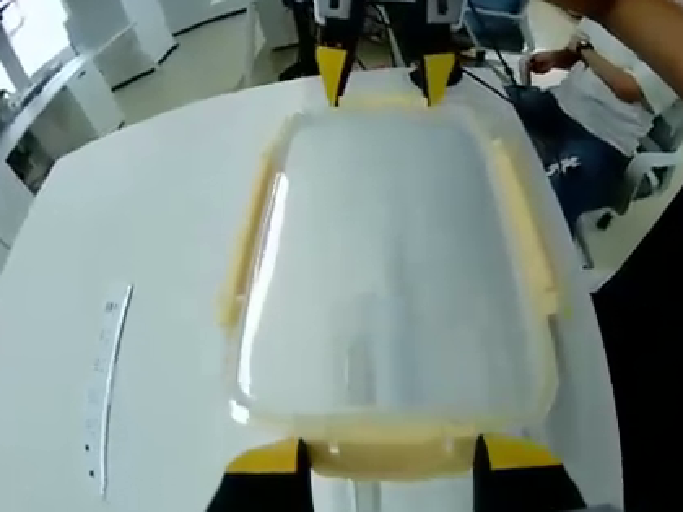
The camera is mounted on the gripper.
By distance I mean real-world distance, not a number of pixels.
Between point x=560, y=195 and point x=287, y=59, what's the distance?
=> The distance is about 88.5 in.
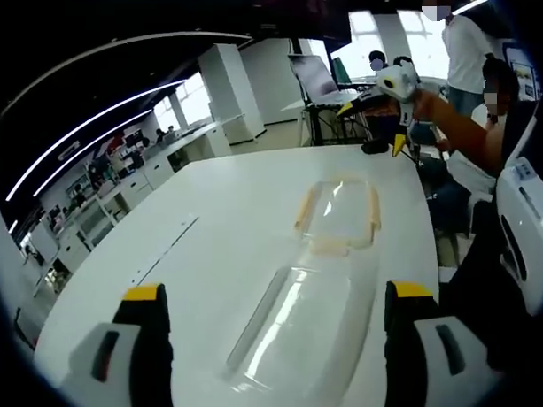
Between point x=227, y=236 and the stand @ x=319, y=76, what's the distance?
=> The distance is about 31.0 in.
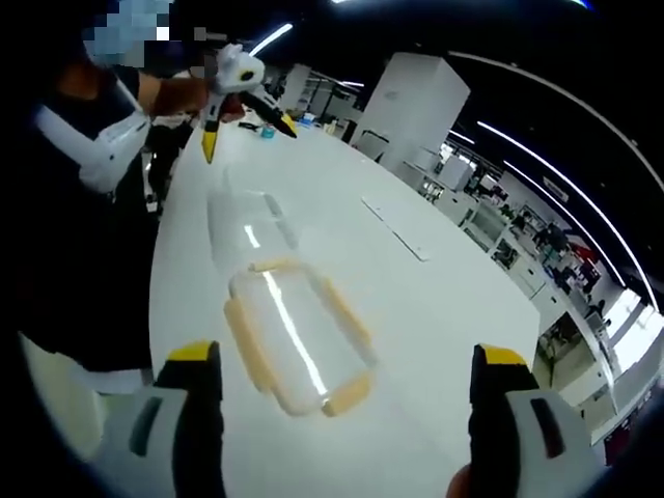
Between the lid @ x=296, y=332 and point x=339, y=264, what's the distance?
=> The distance is about 6.6 in.
